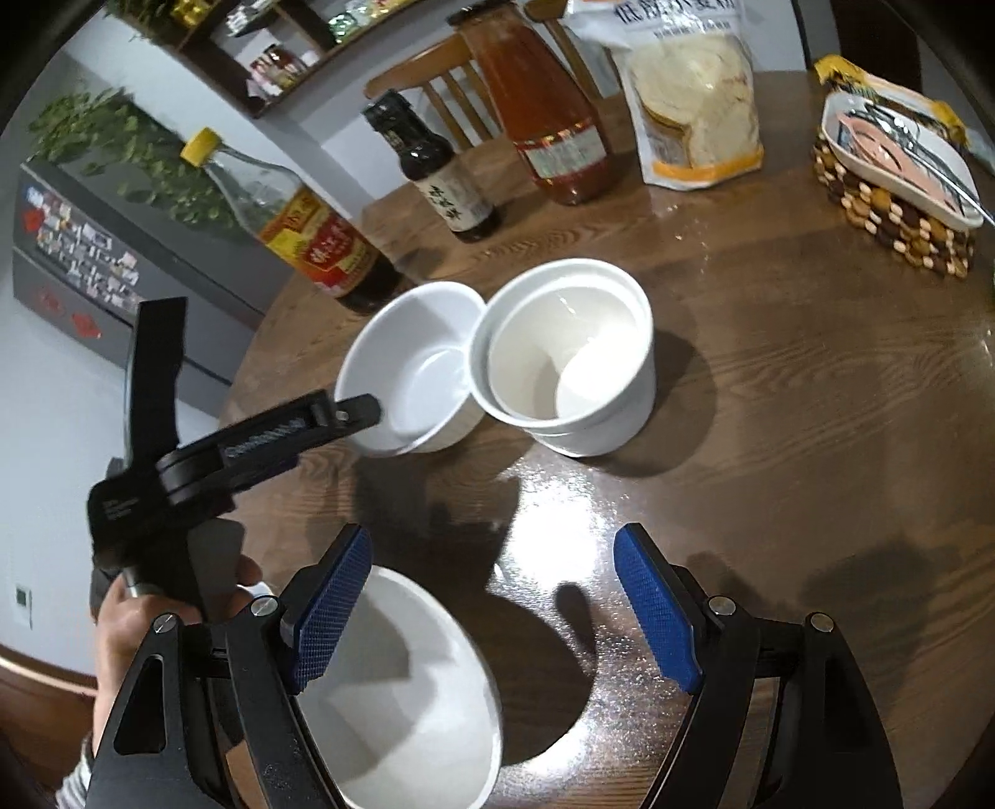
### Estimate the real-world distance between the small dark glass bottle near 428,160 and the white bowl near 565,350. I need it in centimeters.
Approximately 18.8cm.

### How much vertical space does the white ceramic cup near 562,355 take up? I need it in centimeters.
Its top is 6.4cm up.

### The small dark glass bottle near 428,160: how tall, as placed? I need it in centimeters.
I'd say 14.7cm.

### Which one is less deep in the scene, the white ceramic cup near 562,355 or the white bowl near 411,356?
The white ceramic cup sits closer.

